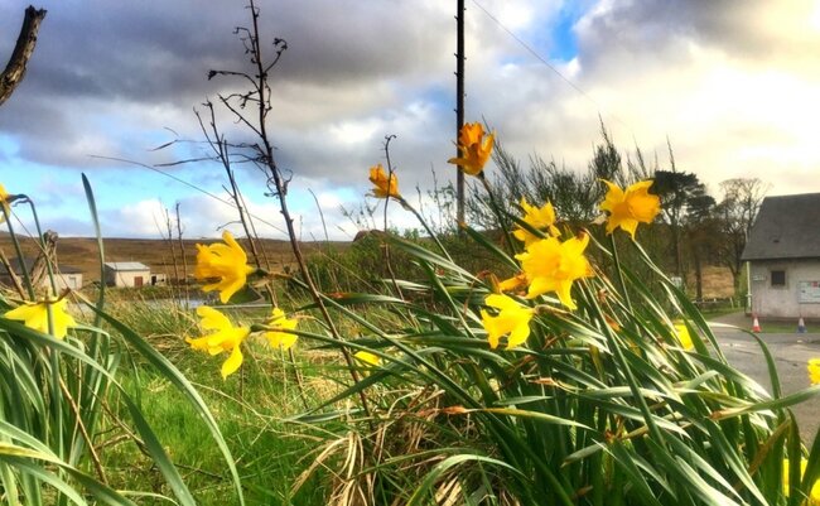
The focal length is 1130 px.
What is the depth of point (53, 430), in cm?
134.2
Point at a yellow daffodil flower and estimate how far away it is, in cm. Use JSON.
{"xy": [555, 266], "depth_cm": 126.6}
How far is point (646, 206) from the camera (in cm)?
131.9
